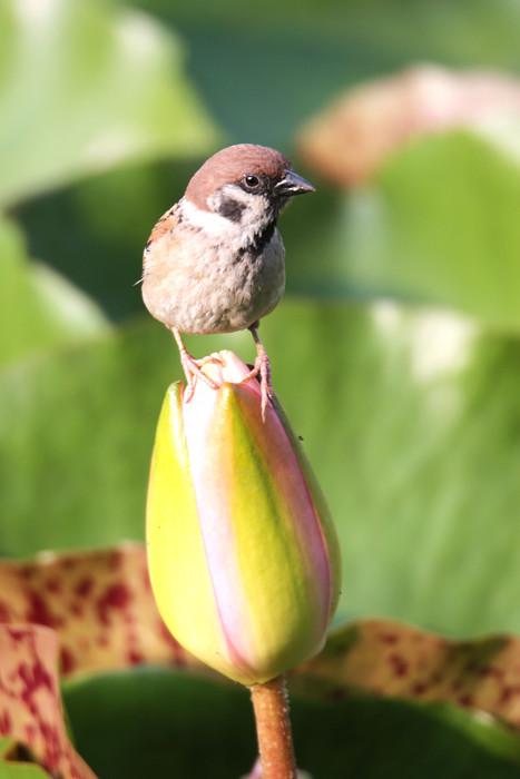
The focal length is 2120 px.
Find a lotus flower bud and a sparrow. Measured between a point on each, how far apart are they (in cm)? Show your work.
Lotus flower bud: at (238, 530), depth ≈ 60.5 cm
Sparrow: at (223, 253), depth ≈ 62.4 cm
Gap in the image plane ≈ 8.1 cm
Depth gap = 62.4 - 60.5 = 1.9 cm
Total distance = √(gap in the image plane² + depth gap²) = √(8.1² + 1.9²) = 8.3 cm
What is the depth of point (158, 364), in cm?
86.1
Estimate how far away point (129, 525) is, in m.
0.859
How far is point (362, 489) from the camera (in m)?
0.862
